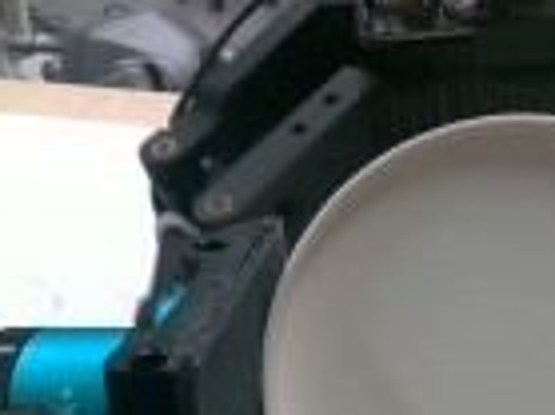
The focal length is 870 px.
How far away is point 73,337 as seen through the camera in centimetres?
9.0

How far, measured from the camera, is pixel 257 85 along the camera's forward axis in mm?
184

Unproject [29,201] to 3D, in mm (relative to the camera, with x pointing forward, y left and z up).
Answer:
(512, 132, 2)

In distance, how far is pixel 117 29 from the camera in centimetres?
209.2

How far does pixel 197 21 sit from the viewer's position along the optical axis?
301.4cm

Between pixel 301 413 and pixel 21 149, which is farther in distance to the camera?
pixel 21 149

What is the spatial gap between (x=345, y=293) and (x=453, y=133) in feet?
0.069

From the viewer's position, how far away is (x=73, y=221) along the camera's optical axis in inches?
19.23

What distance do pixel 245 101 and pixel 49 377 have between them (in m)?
0.104

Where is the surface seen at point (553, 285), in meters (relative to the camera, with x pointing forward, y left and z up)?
(0.091, -0.030, -0.008)

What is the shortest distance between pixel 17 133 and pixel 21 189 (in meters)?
0.085

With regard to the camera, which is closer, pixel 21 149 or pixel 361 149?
pixel 361 149

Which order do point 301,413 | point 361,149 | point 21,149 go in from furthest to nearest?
point 21,149 → point 361,149 → point 301,413

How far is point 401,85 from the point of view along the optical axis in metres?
0.179

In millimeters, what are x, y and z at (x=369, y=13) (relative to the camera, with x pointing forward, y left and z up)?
(180, -19, 39)

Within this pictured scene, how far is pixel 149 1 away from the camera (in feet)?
10.610

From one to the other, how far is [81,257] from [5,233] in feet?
0.162

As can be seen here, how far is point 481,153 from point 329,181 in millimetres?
81

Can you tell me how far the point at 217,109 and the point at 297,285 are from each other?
0.294 ft

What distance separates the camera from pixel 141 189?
525 mm

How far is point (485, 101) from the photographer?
175 millimetres

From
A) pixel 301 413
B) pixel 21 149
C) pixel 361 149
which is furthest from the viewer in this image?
pixel 21 149
